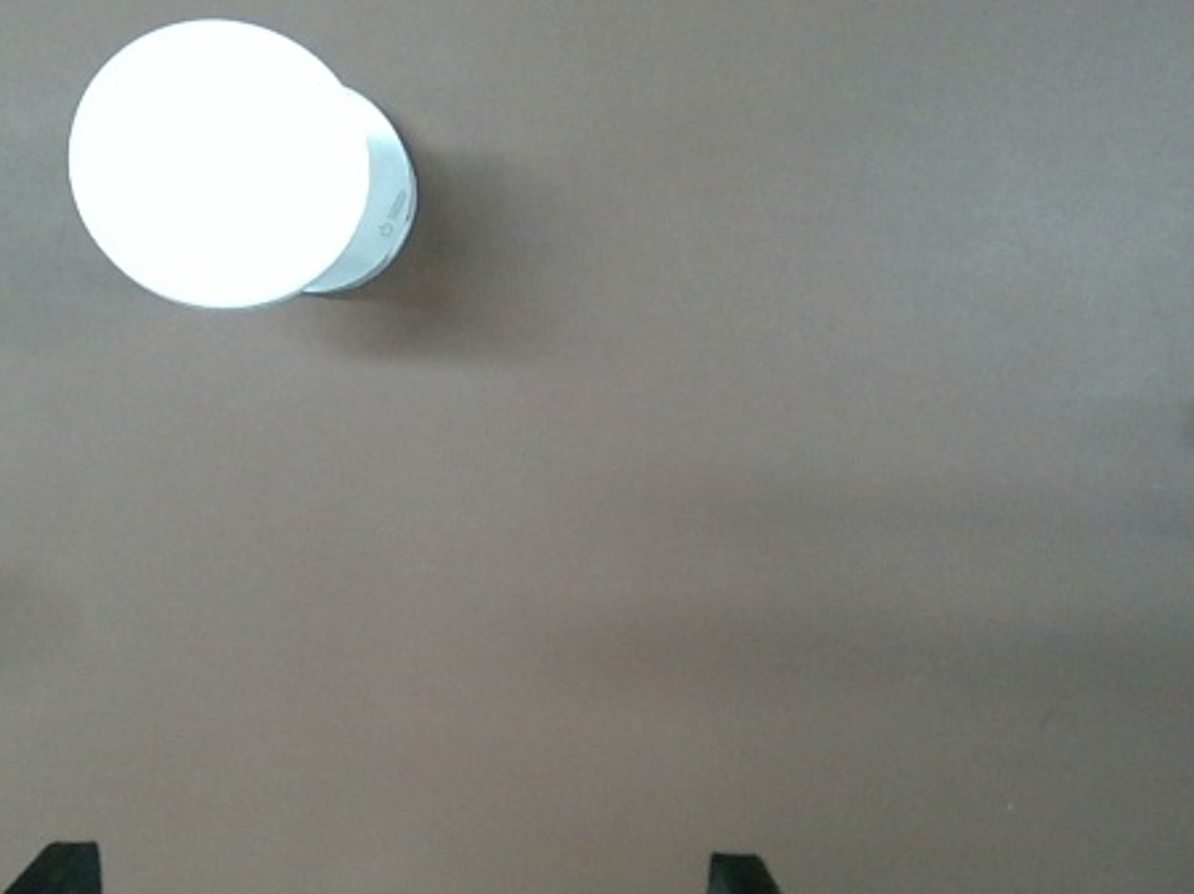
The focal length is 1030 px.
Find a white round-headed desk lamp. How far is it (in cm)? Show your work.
Pixel: (240, 181)
Edges: (214, 19), (264, 304)
Size in pixels = √((264 − 214)² + (304 − 19)²) = 289 px
Real size ≈ 11.1 cm
Distance from the camera = focal length × real size ÷ size in pixels = 1030 × 11.1 ÷ 289 = 39.6 cm
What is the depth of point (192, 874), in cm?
70.9
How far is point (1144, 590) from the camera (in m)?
0.656
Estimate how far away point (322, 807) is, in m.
0.697
